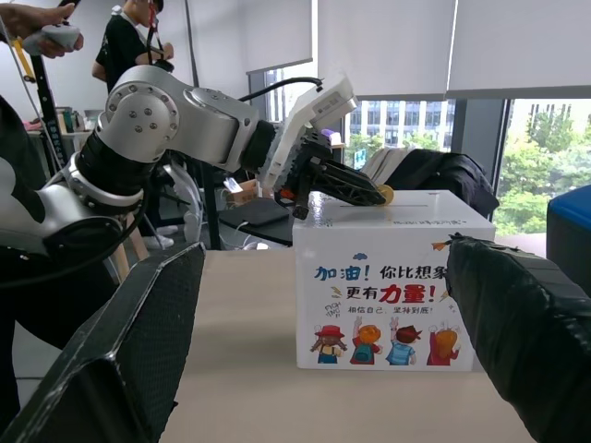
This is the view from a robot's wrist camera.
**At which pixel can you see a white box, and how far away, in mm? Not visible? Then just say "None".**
column 392, row 286, 295 millimetres

